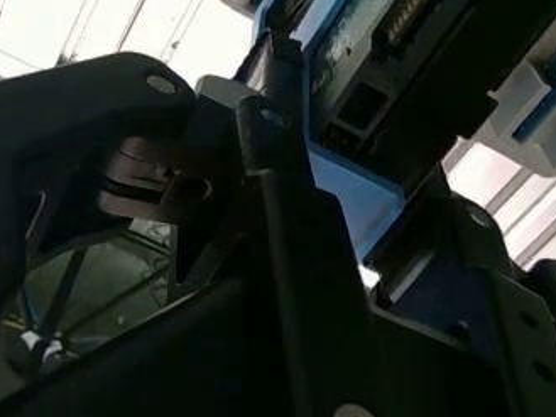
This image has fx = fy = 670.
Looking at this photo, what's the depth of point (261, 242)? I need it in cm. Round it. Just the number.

9

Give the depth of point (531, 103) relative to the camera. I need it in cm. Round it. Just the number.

30

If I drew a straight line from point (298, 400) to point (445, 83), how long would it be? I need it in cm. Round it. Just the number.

7

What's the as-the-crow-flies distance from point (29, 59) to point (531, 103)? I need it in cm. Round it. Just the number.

25

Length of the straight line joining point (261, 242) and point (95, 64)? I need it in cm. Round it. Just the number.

4

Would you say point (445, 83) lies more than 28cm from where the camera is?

no

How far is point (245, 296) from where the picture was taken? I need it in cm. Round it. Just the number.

8

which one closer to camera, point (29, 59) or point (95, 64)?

point (95, 64)

